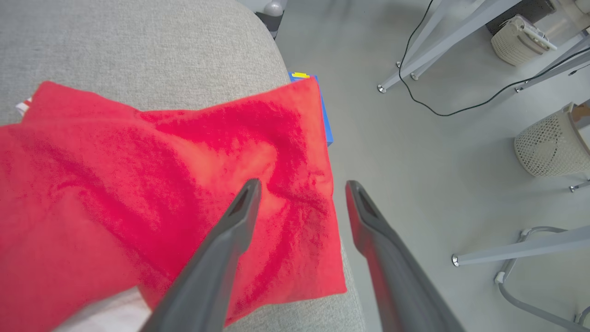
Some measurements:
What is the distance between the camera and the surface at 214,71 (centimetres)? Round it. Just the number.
23
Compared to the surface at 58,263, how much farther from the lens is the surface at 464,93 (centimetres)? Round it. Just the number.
103
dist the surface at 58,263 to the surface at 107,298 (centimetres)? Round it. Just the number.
4
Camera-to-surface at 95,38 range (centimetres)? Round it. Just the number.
19
